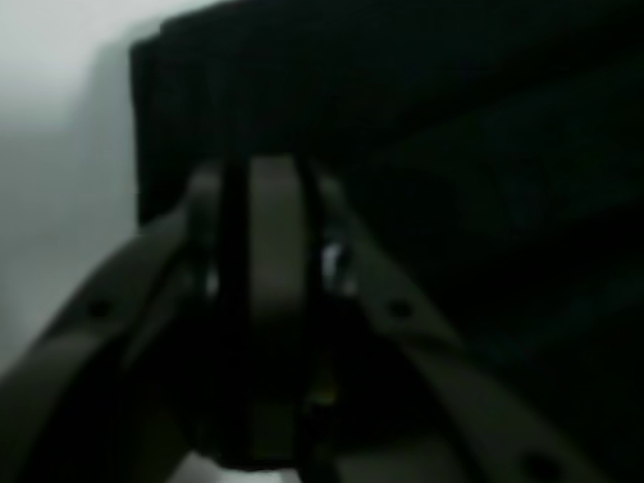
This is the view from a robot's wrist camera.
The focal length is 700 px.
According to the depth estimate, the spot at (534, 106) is 0.18 m from the camera.
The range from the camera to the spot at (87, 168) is 0.20 m.
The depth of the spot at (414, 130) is 0.18 m.
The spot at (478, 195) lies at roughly 0.19 m from the camera.
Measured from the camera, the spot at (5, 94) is 0.20 m away.
